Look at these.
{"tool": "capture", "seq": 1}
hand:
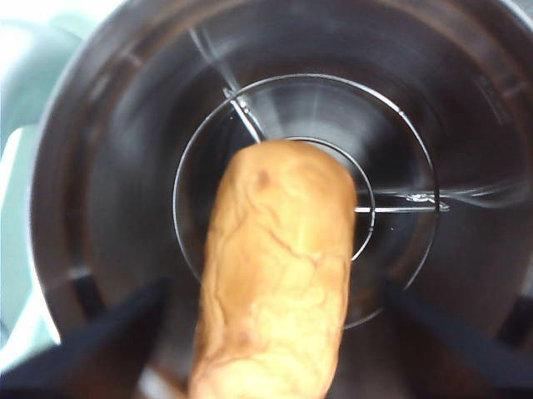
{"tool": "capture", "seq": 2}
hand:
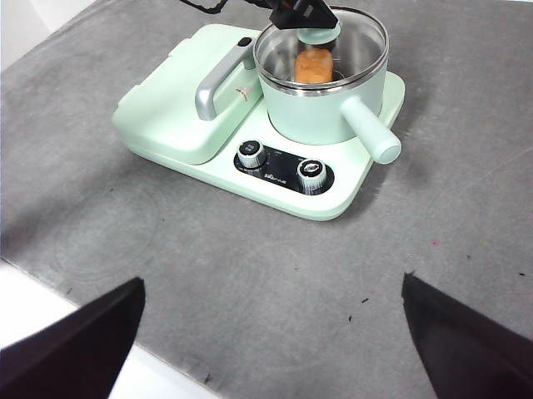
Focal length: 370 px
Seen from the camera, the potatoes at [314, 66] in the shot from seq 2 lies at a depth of 434 mm.
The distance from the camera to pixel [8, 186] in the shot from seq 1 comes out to 146 mm.
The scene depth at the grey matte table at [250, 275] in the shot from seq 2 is 445 mm.
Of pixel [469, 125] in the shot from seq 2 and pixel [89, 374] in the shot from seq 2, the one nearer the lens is pixel [89, 374] in the shot from seq 2.
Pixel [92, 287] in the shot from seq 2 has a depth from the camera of 471 mm.
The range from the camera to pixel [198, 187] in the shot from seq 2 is 537 mm.
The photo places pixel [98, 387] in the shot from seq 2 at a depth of 97 mm.
